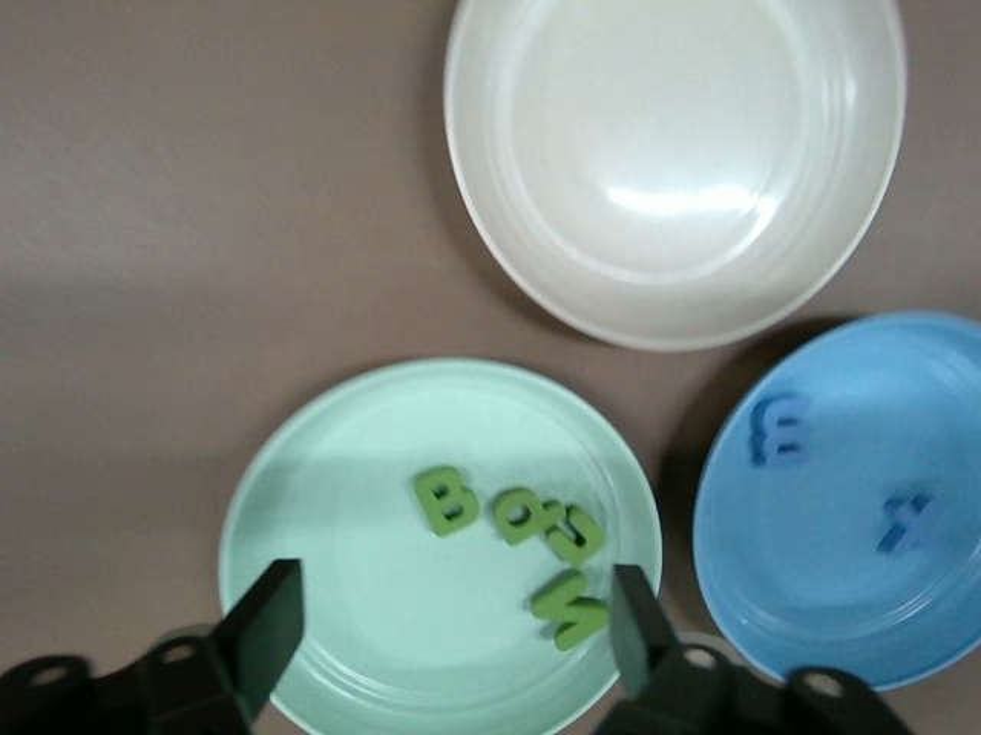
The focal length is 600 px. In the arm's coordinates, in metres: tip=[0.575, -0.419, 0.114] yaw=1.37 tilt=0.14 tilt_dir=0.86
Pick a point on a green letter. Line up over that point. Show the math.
Green letter: at (451, 506)
Where the gripper would land: (443, 474)
Gap right in the image ≈ 0.003 m
Gap up in the image ≈ -0.017 m
Image right, in the arm's axes = (cos(yaw), sin(yaw)) = (cos(1.37), sin(1.37)) = (0.199, 0.980)
Image up, in the arm's axes = (-sin(yaw), cos(yaw)) = (-0.980, 0.199)
Move = gap right × image right + gap up × image up = 0.003 × (0.199, 0.980) + (-0.017) × (-0.980, 0.199) = (0.017, 0.000) m
Goal = tip + move = (0.575, -0.419) + (0.017, 0.000) = (0.592, -0.419) m
Distance to move = √(0.017² + 0.000²) = 0.017 m
Lined up already (within 0.02 m)? 0.017 < 0.02, so yes
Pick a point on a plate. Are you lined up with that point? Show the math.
Plate: at (672, 167)
Where the gripper would land: (443, 474)
Gap right in the image ≈ 0.106 m
Gap up in the image ≈ 0.136 m
Image right, in the arm's axes = (cos(yaw), sin(yaw)) = (cos(1.37), sin(1.37)) = (0.199, 0.980)
Image up, in the arm's axes = (-sin(yaw), cos(yaw)) = (-0.980, 0.199)
Move = gap right × image right + gap up × image up = 0.106 × (0.199, 0.980) + 0.136 × (-0.980, 0.199) = (-0.112, 0.131) m
Goal = tip + move = (0.575, -0.419) + (-0.112, 0.131) = (0.463, -0.288) m
Distance to move = √((-0.112)² + 0.131²) = 0.172 m
Lined up (within 0.02 m)? 0.172 ≥ 0.02, so no
